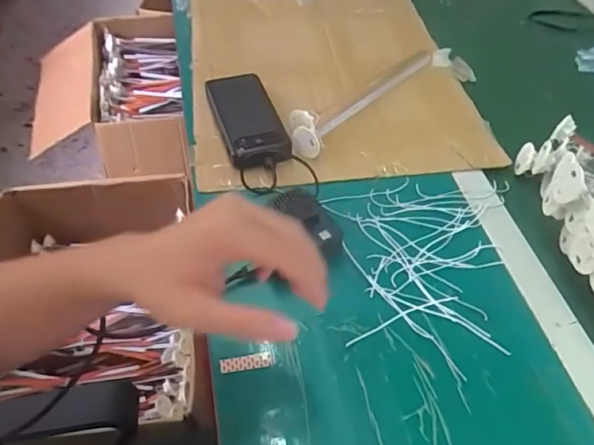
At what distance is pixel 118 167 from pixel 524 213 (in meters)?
1.128

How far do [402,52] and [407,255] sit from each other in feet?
1.305

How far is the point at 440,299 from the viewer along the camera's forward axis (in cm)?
46.2

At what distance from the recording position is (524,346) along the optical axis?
0.431 meters

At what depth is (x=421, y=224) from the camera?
0.526m

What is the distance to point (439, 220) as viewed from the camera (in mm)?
527

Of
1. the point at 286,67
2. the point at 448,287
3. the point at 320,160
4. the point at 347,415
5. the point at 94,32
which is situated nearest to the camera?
the point at 347,415

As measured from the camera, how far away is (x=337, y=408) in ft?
1.300

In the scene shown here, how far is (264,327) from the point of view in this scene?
0.913ft

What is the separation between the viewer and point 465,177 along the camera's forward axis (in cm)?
57.9

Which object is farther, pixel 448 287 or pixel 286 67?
pixel 286 67

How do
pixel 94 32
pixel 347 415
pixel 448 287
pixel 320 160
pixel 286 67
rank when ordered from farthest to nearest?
pixel 94 32, pixel 286 67, pixel 320 160, pixel 448 287, pixel 347 415

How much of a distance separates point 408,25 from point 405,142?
0.305 meters

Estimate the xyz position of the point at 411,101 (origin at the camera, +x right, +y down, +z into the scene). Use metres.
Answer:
(0.161, -0.169, 0.686)

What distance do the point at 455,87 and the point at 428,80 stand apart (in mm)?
40

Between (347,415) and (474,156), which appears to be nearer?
(347,415)

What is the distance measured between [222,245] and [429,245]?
0.279 m

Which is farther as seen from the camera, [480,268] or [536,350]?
[480,268]

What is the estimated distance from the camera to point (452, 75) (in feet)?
2.403

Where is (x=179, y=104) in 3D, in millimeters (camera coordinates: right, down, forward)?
(-353, -353, 1493)

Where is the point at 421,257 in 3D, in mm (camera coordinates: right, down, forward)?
(127, 35, 491)

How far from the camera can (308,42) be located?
0.764m

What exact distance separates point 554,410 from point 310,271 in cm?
25.8
